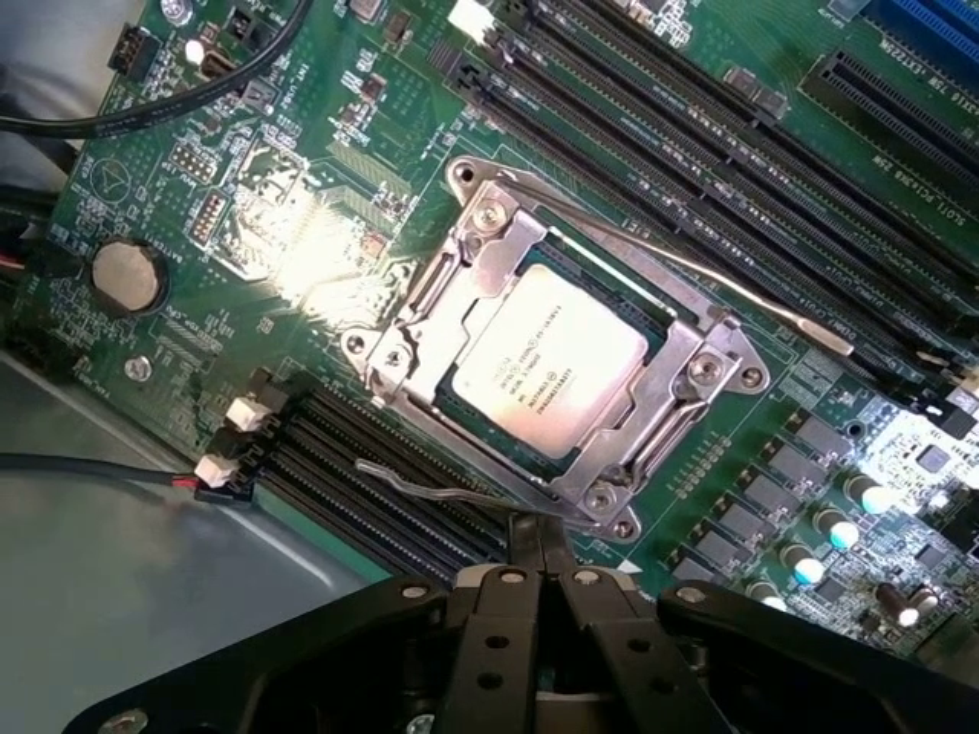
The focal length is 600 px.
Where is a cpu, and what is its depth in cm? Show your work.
Pixel: (548, 360)
Edge pixels: (500, 426), (596, 299)
Size in pixels = sqrt((596 - 500)^2 + (426 - 299)^2) = 159 px
Real size: about 4.2 cm
Distance from the camera = focal length * real size / size in pixels = 600 * 4.2 / 159 = 15.8 cm
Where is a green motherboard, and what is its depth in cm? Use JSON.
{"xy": [306, 170], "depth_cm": 16.3}
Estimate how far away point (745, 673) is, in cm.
9.3
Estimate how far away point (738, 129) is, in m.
0.146
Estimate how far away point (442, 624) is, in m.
0.103
